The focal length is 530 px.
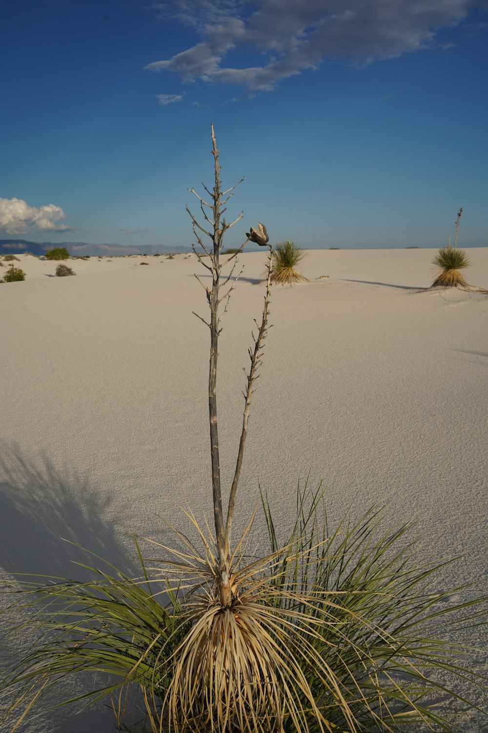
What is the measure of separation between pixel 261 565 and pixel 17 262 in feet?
118

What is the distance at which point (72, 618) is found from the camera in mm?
2504

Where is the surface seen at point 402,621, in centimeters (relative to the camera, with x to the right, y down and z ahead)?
(73, 118, 243)

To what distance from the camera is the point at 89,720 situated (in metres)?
2.01

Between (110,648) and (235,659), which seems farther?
(110,648)

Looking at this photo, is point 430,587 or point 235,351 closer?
point 430,587

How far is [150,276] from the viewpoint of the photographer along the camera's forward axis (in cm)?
2012

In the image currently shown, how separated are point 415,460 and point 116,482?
238 cm

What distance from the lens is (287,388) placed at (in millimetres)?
6320

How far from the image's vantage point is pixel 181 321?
11156mm

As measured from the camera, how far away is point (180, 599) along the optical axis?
1.80 m

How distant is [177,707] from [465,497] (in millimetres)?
2641

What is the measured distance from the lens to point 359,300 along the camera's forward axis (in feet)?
42.3

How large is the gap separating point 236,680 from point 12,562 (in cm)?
208

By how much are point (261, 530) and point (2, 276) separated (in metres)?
26.6

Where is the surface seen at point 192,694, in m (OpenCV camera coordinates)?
(-0.14, 0.89, 1.43)

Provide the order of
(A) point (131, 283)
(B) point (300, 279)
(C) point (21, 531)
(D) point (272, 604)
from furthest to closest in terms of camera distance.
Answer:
(A) point (131, 283) > (B) point (300, 279) > (C) point (21, 531) > (D) point (272, 604)

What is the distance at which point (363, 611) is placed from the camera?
1791 millimetres

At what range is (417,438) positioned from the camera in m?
4.71

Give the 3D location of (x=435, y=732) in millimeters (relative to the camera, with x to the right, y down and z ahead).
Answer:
(654, 1251, 1800)

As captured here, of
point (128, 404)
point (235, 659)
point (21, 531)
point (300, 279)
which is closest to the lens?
point (235, 659)

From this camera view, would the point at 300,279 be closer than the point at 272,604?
No

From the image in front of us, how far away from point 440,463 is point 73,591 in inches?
126
